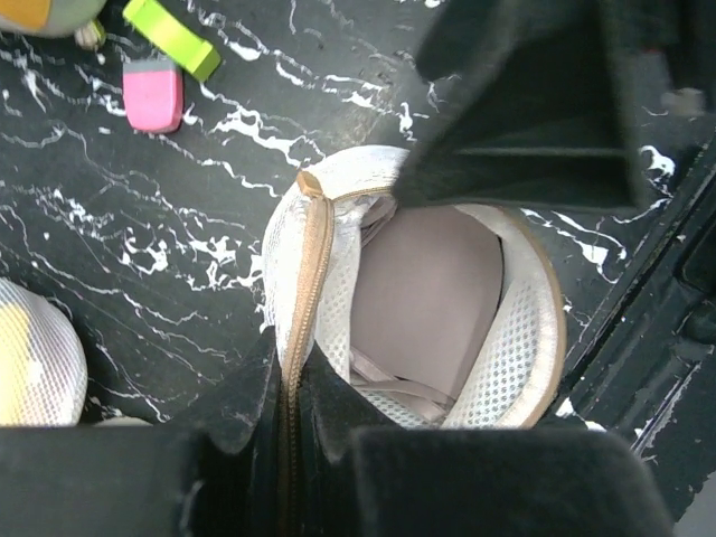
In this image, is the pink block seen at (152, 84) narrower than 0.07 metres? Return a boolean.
True
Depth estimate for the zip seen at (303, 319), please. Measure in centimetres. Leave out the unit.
11.2
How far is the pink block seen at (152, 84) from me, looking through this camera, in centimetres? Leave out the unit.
37.2
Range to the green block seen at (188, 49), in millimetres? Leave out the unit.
374
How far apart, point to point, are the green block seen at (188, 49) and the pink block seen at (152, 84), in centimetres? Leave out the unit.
3.9
